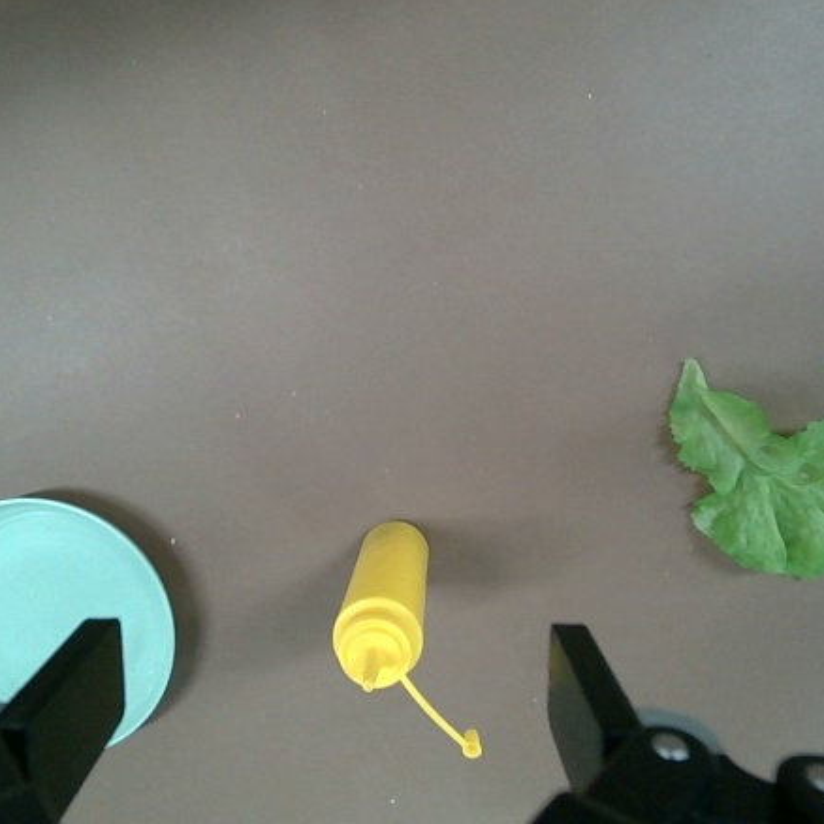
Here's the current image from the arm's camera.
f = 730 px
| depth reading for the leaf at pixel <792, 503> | 482mm |
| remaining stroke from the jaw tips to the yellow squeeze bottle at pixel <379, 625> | 197mm |
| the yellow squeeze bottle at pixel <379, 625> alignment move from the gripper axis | right 7mm / down 91mm |
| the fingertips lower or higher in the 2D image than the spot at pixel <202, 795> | higher |
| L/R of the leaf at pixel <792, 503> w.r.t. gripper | right |
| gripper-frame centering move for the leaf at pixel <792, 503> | right 282mm / down 62mm |
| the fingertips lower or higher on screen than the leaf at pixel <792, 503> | lower |
